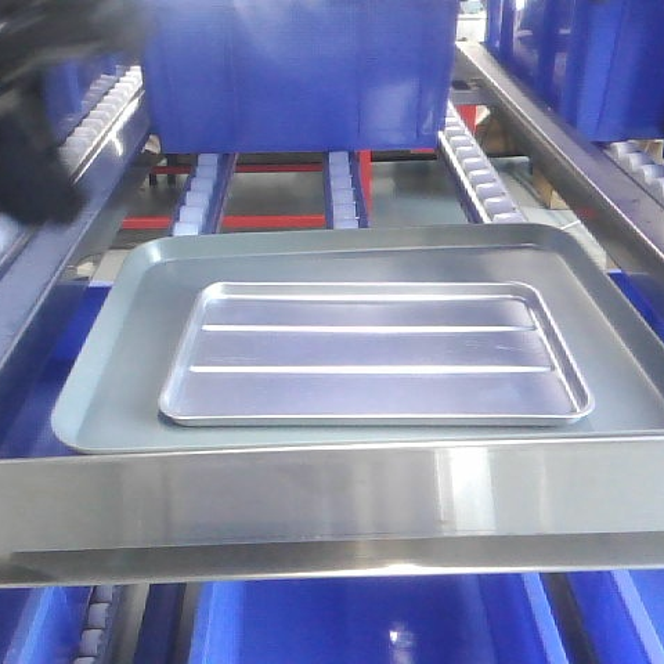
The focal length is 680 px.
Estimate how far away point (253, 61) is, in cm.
72.2
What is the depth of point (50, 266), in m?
0.520
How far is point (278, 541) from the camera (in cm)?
36.6
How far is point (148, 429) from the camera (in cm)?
37.9
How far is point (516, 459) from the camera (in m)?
0.337
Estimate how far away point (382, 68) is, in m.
0.725
